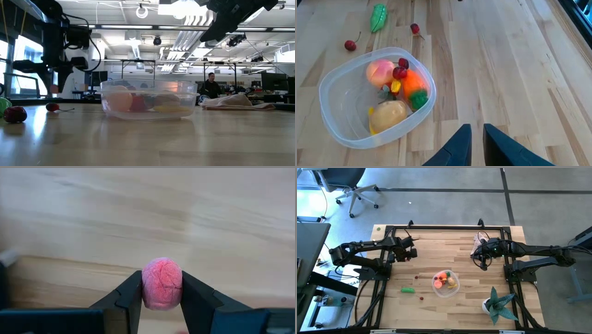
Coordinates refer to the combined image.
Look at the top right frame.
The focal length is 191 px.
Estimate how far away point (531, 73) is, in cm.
39.2
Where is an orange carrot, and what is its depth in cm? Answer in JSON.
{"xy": [412, 84], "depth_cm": 32.7}
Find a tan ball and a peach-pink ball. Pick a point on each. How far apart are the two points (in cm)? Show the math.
Tan ball: at (389, 115), depth ≈ 28.5 cm
Peach-pink ball: at (379, 72), depth ≈ 33.1 cm
Offset in the image plane ≈ 7.9 cm
Depth offset = 33.1 − 28.5 = 4.6 cm
Straight-line distance = √(offset in the image plane² + depth offset²) = √(7.9² + 4.6²) = 9.1 cm
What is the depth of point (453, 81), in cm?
37.9
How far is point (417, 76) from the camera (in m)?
0.341
